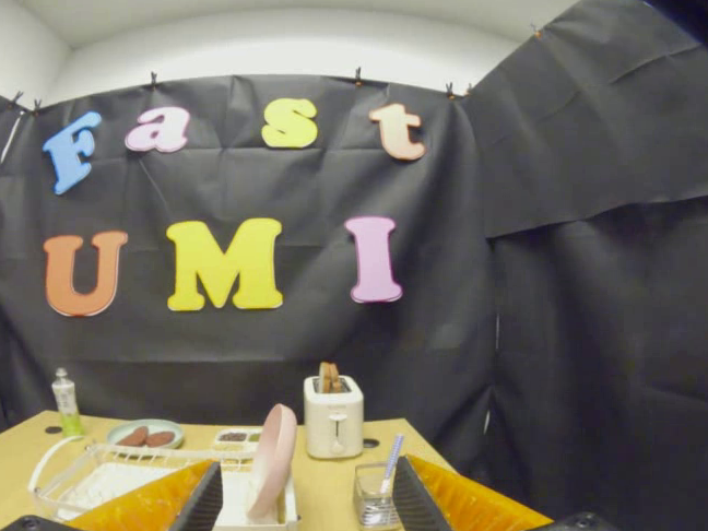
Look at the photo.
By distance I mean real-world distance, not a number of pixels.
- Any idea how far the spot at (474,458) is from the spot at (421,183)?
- 115.0 centimetres
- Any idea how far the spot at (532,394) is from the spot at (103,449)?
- 113.2 centimetres
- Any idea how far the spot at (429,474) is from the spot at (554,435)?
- 93.5 centimetres
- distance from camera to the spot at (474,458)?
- 106.9 centimetres
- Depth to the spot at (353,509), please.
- 44.5 centimetres
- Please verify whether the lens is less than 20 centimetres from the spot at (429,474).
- yes
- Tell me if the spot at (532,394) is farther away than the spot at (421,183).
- no
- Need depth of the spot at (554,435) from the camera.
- 74.9 centimetres
